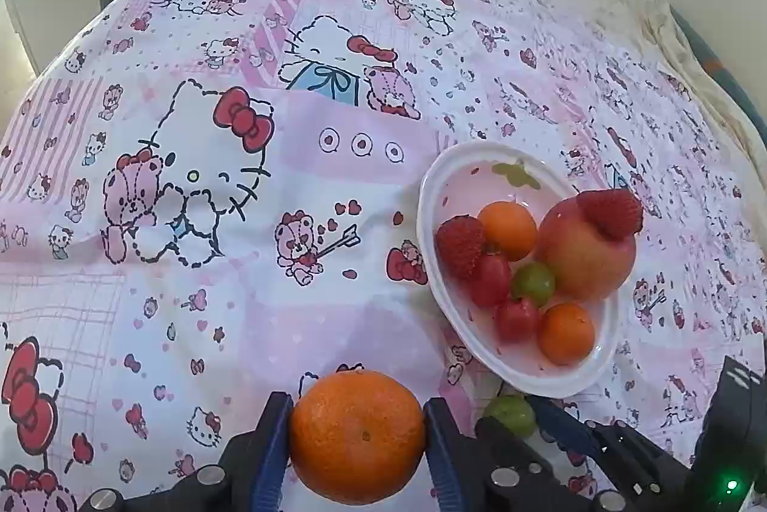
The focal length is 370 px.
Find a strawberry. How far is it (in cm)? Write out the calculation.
Pixel: (460, 238)
Edges: (436, 234), (481, 254)
Apparent span = √((481 - 436)² + (254 - 234)²) = 49 px
Real span ≈ 3.1 cm
Distance from the camera = focal length × real span / apparent span = 370 × 3.1 / 49 = 23.4 cm
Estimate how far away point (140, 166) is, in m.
0.18
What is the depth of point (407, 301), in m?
0.21
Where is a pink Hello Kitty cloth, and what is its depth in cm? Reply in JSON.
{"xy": [187, 229], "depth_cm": 19.5}
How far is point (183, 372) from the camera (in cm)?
16.5
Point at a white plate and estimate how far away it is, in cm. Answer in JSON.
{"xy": [460, 183], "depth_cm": 25.6}
